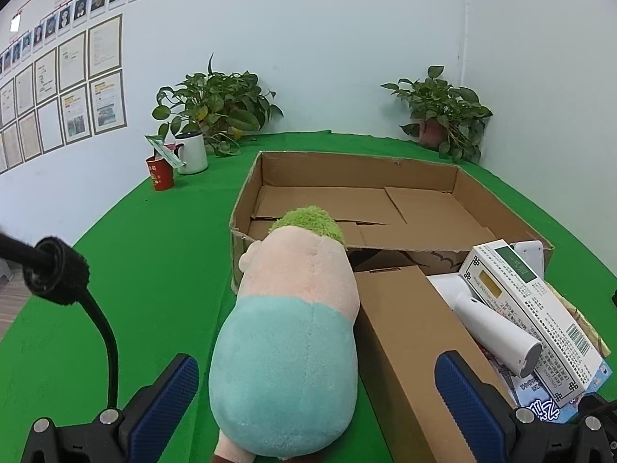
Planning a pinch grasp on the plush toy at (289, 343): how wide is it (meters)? I'd estimate 0.089 m.
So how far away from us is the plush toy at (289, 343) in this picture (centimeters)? The camera is 15.2 cm from the plush toy at (289, 343).
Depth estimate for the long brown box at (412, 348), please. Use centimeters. Its depth is about 19.9 cm.
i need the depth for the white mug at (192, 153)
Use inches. The white mug at (192, 153) sits about 27.5 in away.
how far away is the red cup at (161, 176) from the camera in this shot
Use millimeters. 626 mm from the camera.
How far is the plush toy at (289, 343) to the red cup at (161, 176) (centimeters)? Close to 66.2 cm.
